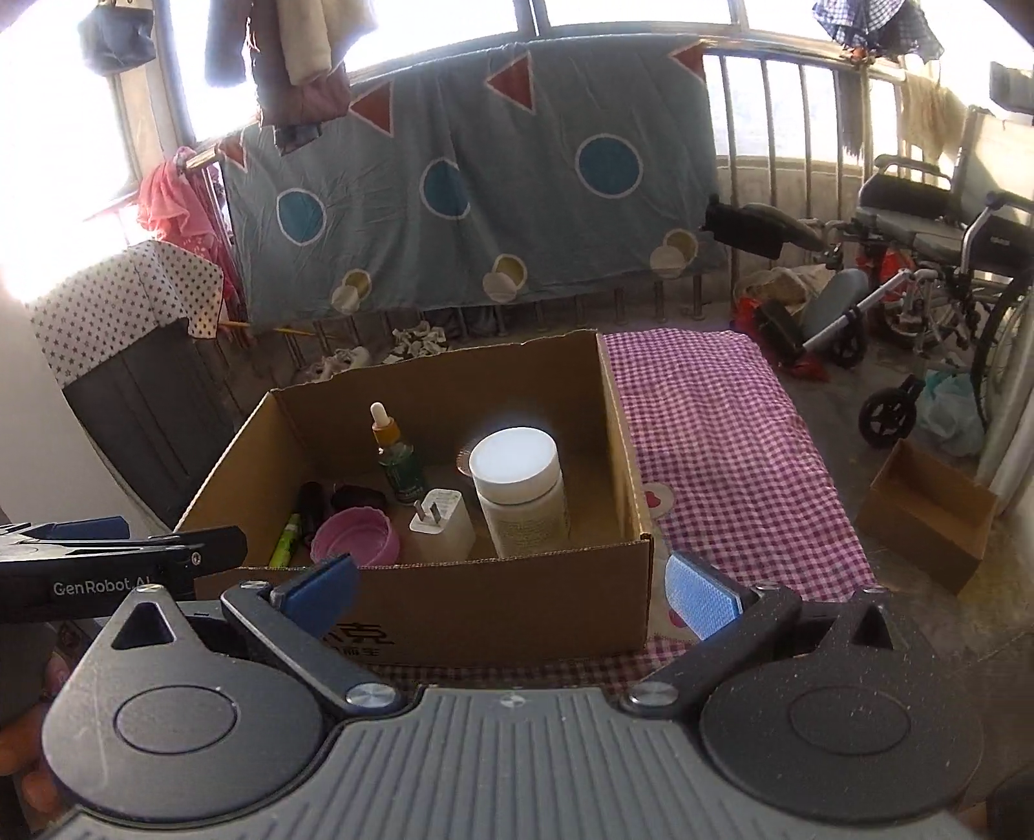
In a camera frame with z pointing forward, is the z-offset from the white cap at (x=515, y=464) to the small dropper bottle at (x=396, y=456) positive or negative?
positive

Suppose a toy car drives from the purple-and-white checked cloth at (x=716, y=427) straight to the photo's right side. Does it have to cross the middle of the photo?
no

